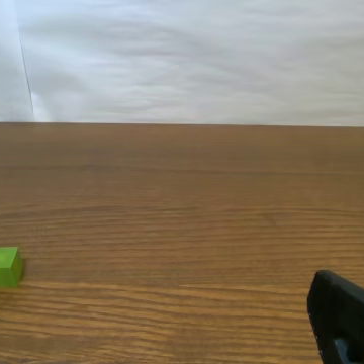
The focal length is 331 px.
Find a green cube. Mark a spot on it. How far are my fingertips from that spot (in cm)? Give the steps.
Where the fingertips would meet: pixel (148, 283), depth ≈ 9.8 cm
Green cube: pixel (3, 266), depth ≈ 29.3 cm
Ahead = object depth − fingertip depth = 29.3 − 9.8 = 19.5 cm
Right of the fingertips ≈ -12.8 cm
Down from the fingertips ≈ 4.3 cm
Total distance = √(ahead² + right² + down²) = √(19.5² + (-12.8)² + 4.3²) = 23.7 cm
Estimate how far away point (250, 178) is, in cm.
46.3
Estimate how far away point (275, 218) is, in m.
0.39
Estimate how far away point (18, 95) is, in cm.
60.3
